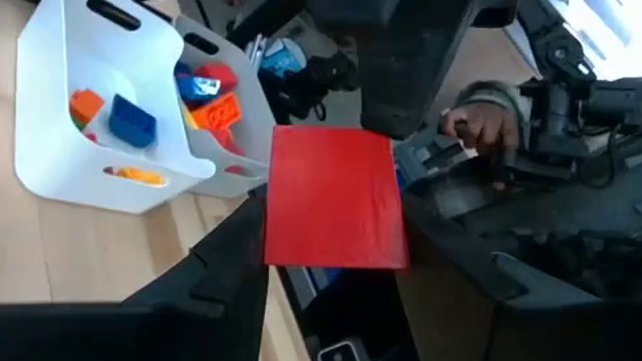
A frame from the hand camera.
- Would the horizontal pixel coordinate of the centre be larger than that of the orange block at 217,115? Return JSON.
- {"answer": "yes"}
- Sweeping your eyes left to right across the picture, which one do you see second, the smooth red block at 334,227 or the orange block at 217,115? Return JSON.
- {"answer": "the smooth red block"}
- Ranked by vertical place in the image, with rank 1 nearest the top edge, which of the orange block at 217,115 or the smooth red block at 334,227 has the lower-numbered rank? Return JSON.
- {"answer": "the orange block"}
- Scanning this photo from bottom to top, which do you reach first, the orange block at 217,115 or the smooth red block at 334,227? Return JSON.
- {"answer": "the smooth red block"}
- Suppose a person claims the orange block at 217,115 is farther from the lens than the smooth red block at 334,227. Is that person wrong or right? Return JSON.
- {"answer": "right"}
